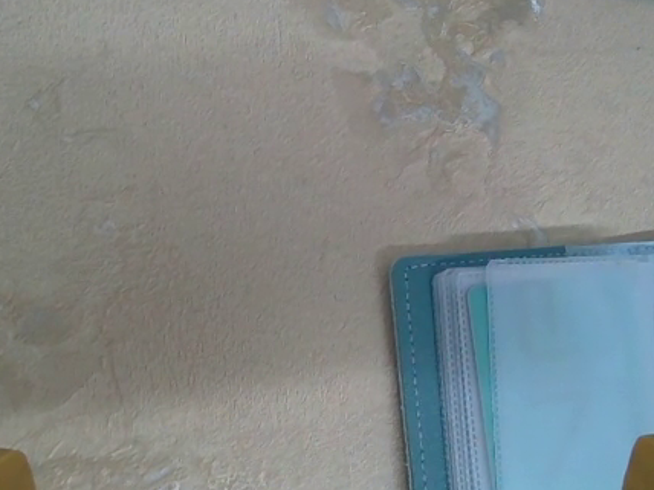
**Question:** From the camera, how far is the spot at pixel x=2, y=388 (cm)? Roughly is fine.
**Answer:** 14

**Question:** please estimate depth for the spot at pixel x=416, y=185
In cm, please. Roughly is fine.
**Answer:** 18

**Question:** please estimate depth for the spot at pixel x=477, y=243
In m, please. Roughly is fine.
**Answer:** 0.18

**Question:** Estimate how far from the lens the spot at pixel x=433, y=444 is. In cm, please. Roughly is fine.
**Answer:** 16

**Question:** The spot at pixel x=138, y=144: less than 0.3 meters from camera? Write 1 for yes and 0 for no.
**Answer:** 1

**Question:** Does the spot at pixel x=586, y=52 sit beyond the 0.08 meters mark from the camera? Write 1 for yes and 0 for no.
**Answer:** 1

